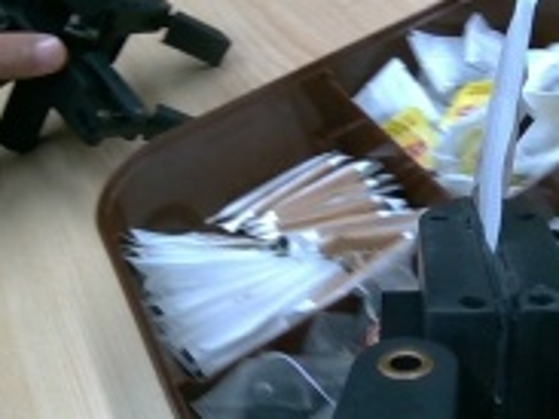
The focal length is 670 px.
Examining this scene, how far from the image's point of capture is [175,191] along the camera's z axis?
33.6 centimetres

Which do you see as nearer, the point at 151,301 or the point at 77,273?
the point at 151,301

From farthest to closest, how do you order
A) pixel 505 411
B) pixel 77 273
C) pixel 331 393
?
pixel 77 273 → pixel 331 393 → pixel 505 411

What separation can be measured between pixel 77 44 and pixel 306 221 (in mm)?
177

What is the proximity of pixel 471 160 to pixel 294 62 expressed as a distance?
0.20 metres

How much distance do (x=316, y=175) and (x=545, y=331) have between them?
247 millimetres

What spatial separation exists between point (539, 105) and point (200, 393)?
185 millimetres

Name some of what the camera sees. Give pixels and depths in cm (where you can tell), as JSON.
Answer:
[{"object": "white sachet", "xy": [508, 87]}, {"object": "tray", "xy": [236, 154], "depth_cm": 34.3}]

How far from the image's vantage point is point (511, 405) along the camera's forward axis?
0.07 m

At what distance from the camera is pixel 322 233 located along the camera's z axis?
270 mm

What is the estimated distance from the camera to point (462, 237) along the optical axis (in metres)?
0.10

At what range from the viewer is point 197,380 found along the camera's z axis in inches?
9.41

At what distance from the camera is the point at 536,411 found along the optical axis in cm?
7.5

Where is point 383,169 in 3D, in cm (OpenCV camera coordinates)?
(4.9, -1.9, 30.9)

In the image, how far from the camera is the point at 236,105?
330 mm

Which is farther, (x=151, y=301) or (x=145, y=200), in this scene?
(x=145, y=200)

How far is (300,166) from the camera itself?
1.078 ft

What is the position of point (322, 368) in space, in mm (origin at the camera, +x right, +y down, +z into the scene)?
(15, 54, 228)
